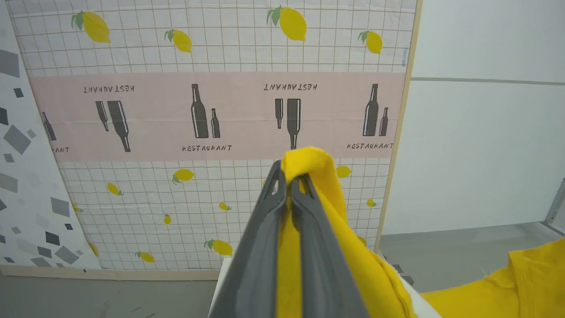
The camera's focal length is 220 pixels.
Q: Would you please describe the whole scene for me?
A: A dark gripper is holding up a piece of yellow fabric in the foreground, with more yellow fabric at the lower right. Behind it is a panel printed with lemons on a grid and a pink band of bottles with the word "RESTAURANT". A white surface with grey shapes stands on the left, and a plain pale wall is on the right.
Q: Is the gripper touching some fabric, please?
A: Yes, it is.
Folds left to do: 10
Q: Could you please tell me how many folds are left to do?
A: 10 folds.
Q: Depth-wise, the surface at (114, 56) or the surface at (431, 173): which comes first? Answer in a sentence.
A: Of the surface at (114, 56) and the surface at (431, 173), the one in front from the camera's view is the surface at (114, 56).
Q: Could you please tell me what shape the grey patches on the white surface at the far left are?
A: They are mostly four-sided, like tilted squares and diamonds.
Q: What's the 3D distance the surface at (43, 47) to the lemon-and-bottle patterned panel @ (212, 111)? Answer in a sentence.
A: The distance from the surface at (43, 47) to the lemon-and-bottle patterned panel @ (212, 111) is 21 inches.
